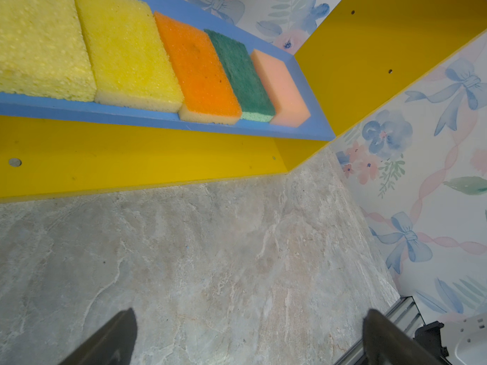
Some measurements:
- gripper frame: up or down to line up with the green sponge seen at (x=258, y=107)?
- Up.
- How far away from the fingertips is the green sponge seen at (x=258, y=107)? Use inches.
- About 9.7 in.
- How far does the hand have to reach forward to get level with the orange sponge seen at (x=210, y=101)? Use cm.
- About 19.0 cm.
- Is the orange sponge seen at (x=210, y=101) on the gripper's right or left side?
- Left.
